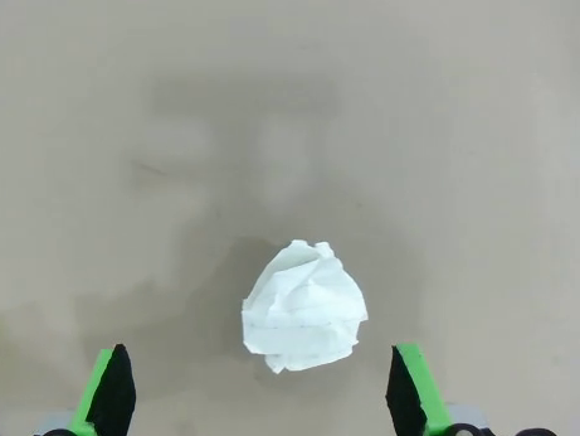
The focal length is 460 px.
Give the depth of the crumpled white paper ball at <302, 305> relative to the camera. (in centimetres)
Answer: 15.8 cm
depth from camera for the point at <233, 195>
(in centimetres)
Answer: 18.8 cm
How distant is the crumpled white paper ball at <302, 305> from the point at <320, 347>? (in centimetres)
Answer: 1.7 cm
what is distance between the point at <233, 195> and the point at <4, 260>
(in centimetres)
Answer: 11.1 cm
